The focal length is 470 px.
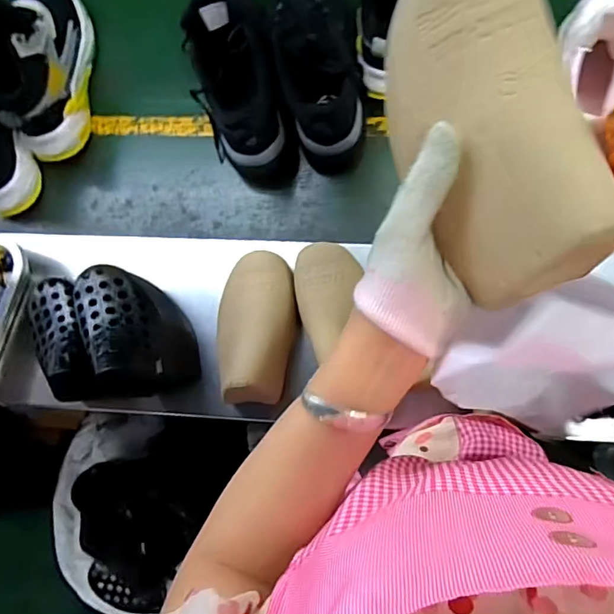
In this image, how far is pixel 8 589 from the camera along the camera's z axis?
4.656ft

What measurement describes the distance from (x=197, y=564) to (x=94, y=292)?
0.342 m

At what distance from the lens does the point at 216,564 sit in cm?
29.7

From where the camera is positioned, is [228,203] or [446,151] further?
[228,203]

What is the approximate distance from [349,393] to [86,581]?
822 millimetres

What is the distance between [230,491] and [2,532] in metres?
1.491

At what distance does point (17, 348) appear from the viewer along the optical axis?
0.704 m

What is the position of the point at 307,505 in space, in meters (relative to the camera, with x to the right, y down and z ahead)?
(0.002, 0.124, 0.285)

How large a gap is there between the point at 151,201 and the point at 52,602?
1.437m

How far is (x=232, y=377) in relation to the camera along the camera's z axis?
52.1 centimetres

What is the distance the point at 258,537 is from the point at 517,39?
313mm

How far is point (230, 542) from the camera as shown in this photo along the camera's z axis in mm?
298

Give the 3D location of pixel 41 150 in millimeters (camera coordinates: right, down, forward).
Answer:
(-367, -216, 711)

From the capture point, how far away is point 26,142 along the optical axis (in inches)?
28.11

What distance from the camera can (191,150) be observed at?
0.708m

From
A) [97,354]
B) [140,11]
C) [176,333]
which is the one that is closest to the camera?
[97,354]

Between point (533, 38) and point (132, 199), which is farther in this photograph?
point (132, 199)

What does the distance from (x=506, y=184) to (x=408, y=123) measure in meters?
0.066

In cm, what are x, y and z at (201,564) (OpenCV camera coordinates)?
(-6.6, 16.7, 30.0)

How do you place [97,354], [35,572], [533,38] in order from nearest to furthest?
[533,38] → [97,354] → [35,572]

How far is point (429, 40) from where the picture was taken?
0.824 feet

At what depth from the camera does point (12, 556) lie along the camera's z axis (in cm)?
143.3

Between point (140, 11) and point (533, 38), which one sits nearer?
point (533, 38)
